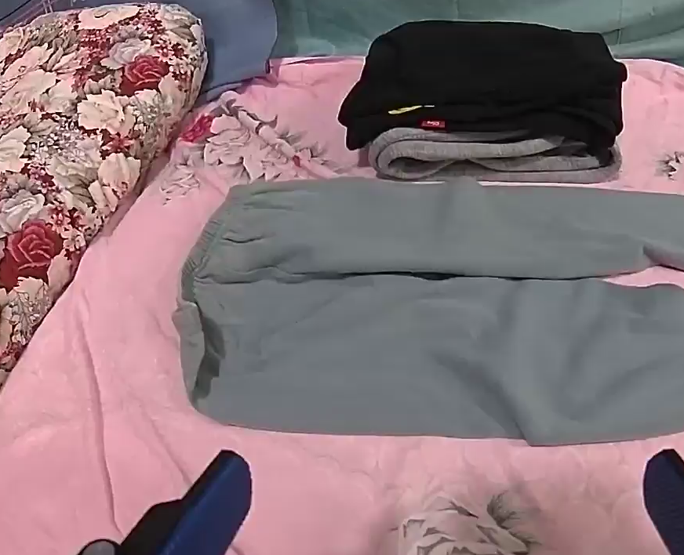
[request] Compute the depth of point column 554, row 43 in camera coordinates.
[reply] I'd say 17.4 inches.
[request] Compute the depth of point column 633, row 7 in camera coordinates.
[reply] I'd say 20.7 inches.
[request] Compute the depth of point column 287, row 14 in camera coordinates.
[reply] I'd say 28.6 inches.
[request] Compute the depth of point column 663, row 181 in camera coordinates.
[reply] I'd say 17.3 inches.
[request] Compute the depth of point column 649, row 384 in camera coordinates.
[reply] I'd say 10.7 inches.
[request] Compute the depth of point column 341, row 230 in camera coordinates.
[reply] I'd say 17.3 inches.
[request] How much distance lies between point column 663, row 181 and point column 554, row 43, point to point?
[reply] roughly 7.7 inches
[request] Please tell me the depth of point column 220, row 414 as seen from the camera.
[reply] About 12.5 inches from the camera.
